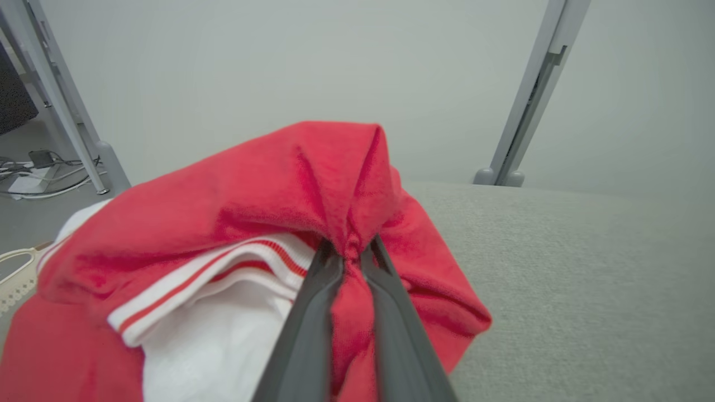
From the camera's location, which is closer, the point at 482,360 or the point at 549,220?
the point at 482,360

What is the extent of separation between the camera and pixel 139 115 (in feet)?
2.043

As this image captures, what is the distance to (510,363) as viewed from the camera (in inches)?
6.08

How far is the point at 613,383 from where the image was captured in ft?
0.475

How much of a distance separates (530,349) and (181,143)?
0.778 metres

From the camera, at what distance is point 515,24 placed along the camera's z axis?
47.9cm

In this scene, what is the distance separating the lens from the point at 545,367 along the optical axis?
15.3 centimetres

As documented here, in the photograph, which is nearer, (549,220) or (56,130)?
(549,220)

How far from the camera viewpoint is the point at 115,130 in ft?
2.130

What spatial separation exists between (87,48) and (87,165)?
1.608 feet

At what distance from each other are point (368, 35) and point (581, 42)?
1.291ft

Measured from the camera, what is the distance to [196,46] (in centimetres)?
52.9

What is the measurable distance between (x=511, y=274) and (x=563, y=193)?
20.1 centimetres

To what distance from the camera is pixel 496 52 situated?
0.507 meters

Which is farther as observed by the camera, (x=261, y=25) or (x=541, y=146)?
(x=541, y=146)

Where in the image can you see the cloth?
(234, 190)

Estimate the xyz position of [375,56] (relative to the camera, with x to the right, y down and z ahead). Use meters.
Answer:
(0.033, -0.305, 0.525)

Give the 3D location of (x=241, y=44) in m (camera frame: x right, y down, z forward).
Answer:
(-0.229, -0.333, 0.525)
